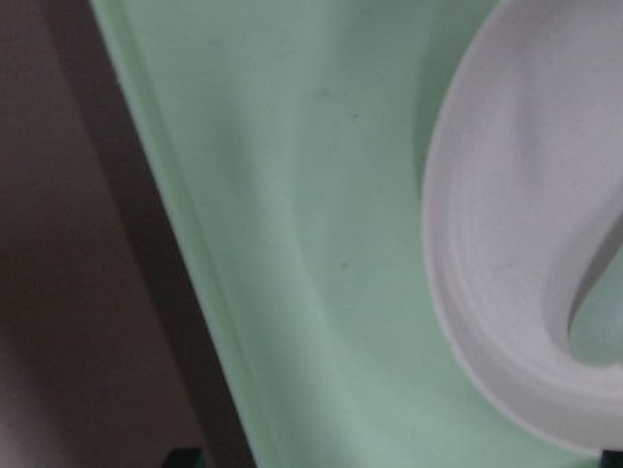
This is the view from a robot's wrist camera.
Question: distance camera point [177, 308]
Reply in plain English.
Answer: From where the picture was taken, point [177, 308] is about 240 mm away.

Question: distance camera point [46, 157]
Reply in plain English.
Answer: From where the picture was taken, point [46, 157] is about 229 mm away.

Question: distance camera point [252, 54]
Reply in plain English.
Answer: From where the picture was taken, point [252, 54] is about 230 mm away.

Question: distance camera point [134, 218]
Reply in plain English.
Answer: From where the picture was taken, point [134, 218] is about 233 mm away.

Question: distance camera point [197, 51]
Reply in plain English.
Answer: From where the picture was taken, point [197, 51] is about 229 mm away.

Question: distance camera point [170, 402]
Reply in plain English.
Answer: From where the picture was taken, point [170, 402] is about 248 mm away.

Question: Depth estimate for point [33, 230], please. Reply in plain English.
Answer: The distance between the lens and point [33, 230] is 234 mm.

Question: Point [46, 157] to point [197, 51], how far? Reply in plain English.
Answer: Point [46, 157] and point [197, 51] sit about 64 mm from each other.

